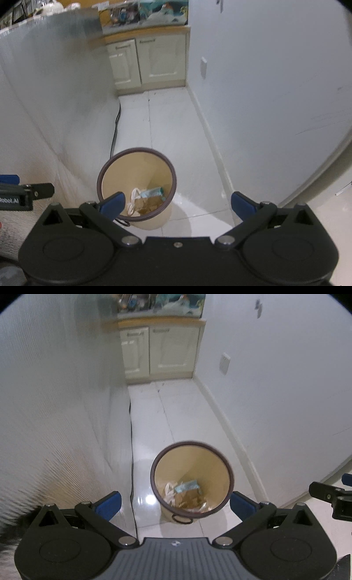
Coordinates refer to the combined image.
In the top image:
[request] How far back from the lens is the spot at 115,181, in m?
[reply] 0.55 m.
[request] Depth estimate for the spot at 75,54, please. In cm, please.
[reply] 45 cm.
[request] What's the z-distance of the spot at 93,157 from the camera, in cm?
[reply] 62 cm.
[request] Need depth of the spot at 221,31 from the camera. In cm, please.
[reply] 49 cm.
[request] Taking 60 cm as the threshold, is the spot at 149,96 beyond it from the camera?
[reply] Yes.
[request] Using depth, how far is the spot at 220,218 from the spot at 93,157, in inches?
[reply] 23 in.
